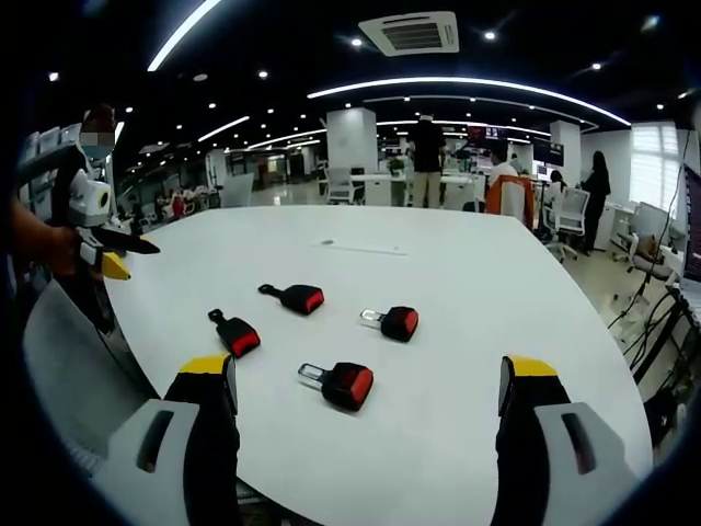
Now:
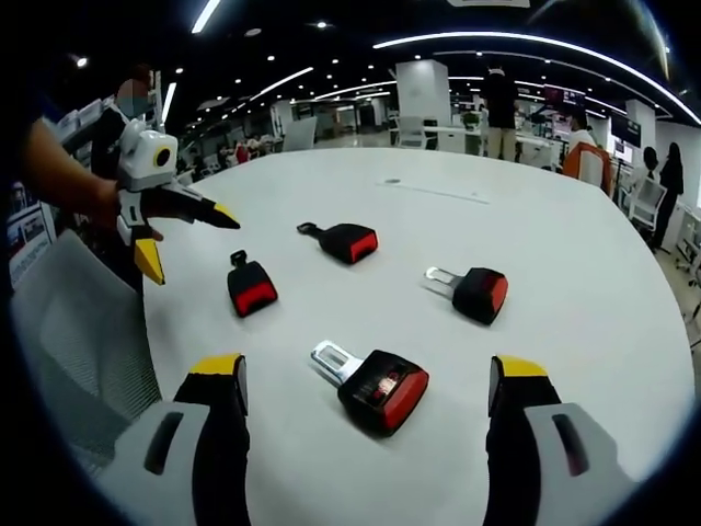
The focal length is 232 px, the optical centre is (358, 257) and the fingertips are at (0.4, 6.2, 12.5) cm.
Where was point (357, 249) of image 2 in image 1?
[310, 303]
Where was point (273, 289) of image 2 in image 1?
[256, 337]
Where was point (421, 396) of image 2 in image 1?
[371, 384]
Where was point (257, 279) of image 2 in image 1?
[245, 330]
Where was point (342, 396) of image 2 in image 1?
[324, 391]
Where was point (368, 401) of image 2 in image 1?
[341, 388]
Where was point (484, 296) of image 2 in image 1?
[401, 324]
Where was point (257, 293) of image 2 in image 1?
[246, 340]
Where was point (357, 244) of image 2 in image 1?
[310, 300]
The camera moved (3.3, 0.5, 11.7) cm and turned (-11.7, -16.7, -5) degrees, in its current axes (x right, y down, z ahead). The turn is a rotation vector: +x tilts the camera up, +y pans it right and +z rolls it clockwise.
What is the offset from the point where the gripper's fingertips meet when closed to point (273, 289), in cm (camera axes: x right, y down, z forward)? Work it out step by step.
In image 1: (256, 337)
Lens distortion: too large to triangulate
Depth by eye ≈ 24.0 cm
Right of the camera ≈ -9.3 cm
Down from the camera ≈ 3.6 cm
From the fingertips = (right, down, depth) - fingertips = (-9.3, 3.6, 24.0) - (0.4, 6.2, 12.5) = (-9.7, -2.6, 11.5) cm
Would the fingertips close on that exact spot? no
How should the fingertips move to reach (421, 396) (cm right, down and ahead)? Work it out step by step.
In image 1: (371, 384)
Lens distortion: noticeable, but triangulation still works here
Without the rotation = (371, 384) rotated by (11.7, 16.7, 5) degrees = (429, 336)
Shift in y = 336 - 396 = -60 px
Pixels from centre = 336 - 257 = 79 px
Depth = (focal length · move down - pixels from centre · move ahead) / shift = (232 · 0.5 - 79 · 11.7) / (-60) = (116 - 924.3) / (-60) = -808.3 / (-60) = 13.5 cm
Right of the camera ≈ 4.3 cm
Down from the camera ≈ 9.6 cm
From the fingertips = (right, down, depth) - fingertips = (4.3, 9.6, 13.5) - (0.4, 6.2, 12.5) = (3.9, 3.4, 1.0) cm
Would the fingertips close on that exact spot? no
